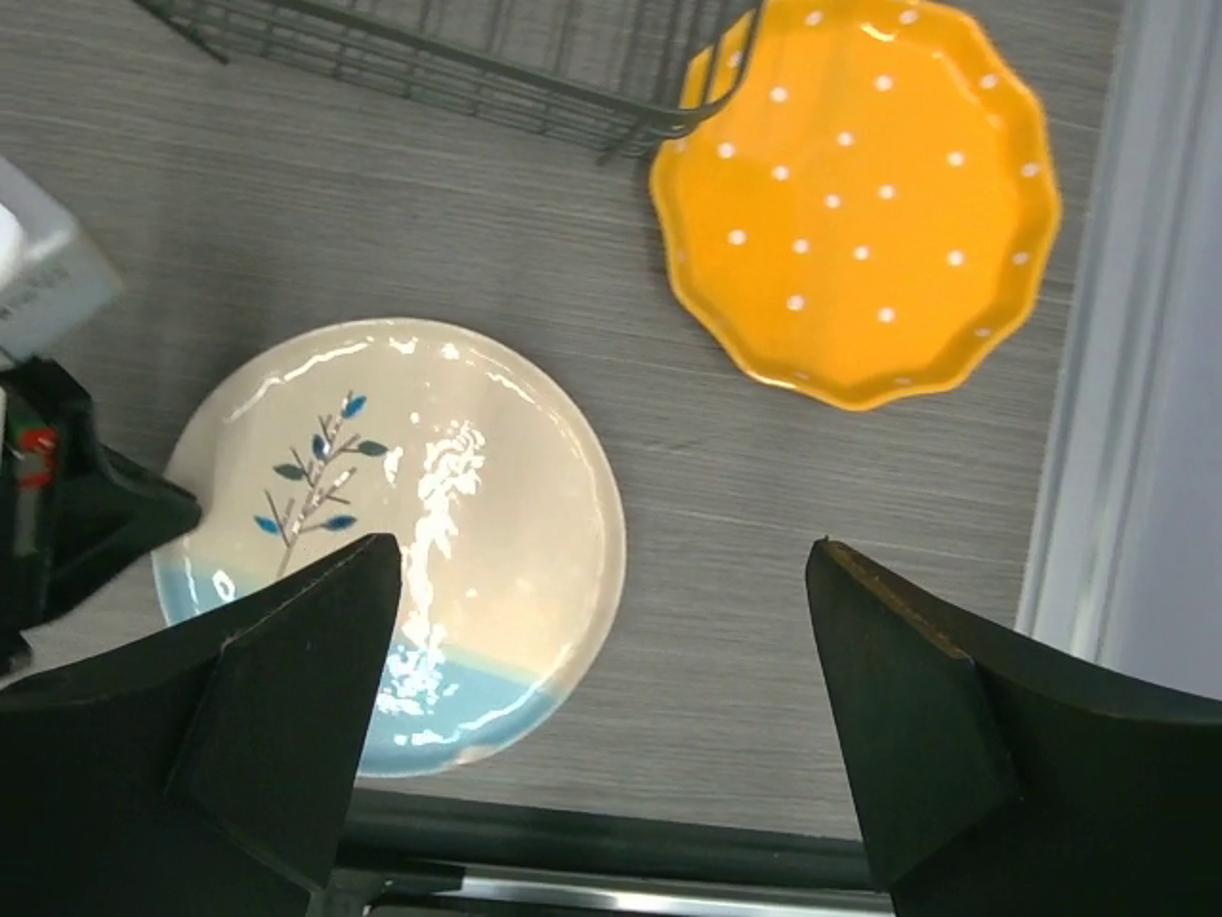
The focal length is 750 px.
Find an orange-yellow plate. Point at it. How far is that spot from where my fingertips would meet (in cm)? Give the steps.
Where the fingertips would meet: pixel (599, 548), depth ≈ 14.9 cm
Orange-yellow plate: pixel (860, 191), depth ≈ 35.9 cm
Ahead = object depth − fingertip depth = 35.9 − 14.9 = 21.0 cm
Right of the fingertips ≈ 12.2 cm
Down from the fingertips ≈ -14.6 cm
Distance = √(ahead² + right² + down²) = √(21.0² + 12.2² + (-14.6)²) = 28.3 cm
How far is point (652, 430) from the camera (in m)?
0.362
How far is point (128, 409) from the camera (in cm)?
33.5
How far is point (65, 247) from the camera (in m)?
0.182
